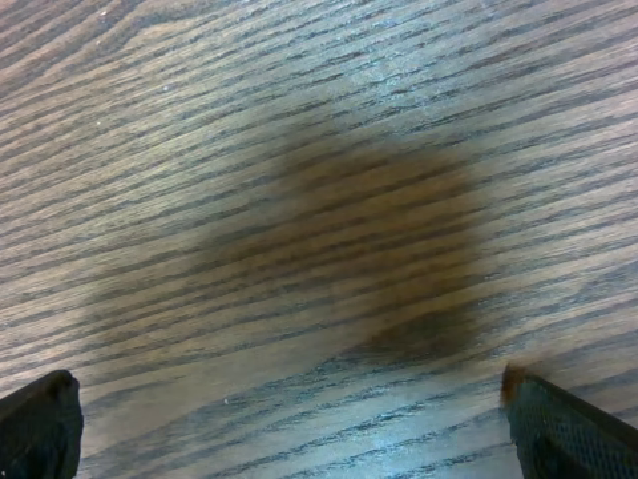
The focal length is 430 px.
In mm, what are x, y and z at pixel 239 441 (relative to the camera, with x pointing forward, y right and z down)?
(110, -20, 52)

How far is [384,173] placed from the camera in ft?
0.317

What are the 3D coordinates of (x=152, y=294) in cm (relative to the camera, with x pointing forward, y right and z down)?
(10.6, -4.2, 1.4)

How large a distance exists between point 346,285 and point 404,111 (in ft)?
0.135

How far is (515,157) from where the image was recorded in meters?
0.093

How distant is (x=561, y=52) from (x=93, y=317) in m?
0.124

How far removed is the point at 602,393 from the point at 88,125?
0.135 m

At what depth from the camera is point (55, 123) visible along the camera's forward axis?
0.102 m

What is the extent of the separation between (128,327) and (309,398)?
4.9cm

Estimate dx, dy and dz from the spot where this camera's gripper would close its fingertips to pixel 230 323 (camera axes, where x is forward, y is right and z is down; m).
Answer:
(0.011, -0.018, -0.014)

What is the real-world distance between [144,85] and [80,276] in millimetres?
50

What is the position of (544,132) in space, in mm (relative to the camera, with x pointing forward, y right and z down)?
(92, 48, -23)

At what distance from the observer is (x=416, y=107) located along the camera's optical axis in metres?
0.094

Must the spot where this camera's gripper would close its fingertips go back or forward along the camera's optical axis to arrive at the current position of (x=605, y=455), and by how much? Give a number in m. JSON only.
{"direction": "back", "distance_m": 0.027}

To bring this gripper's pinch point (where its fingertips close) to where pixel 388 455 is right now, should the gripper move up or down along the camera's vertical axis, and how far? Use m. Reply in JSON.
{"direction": "down", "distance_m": 0.019}

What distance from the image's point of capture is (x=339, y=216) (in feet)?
0.324

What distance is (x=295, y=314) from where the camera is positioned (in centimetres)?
10.3

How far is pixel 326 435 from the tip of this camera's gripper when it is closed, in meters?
0.020

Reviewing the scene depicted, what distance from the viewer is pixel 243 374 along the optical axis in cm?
10.7

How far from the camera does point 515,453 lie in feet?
0.338

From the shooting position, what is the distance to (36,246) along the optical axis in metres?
0.108

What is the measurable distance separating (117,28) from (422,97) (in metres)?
0.071
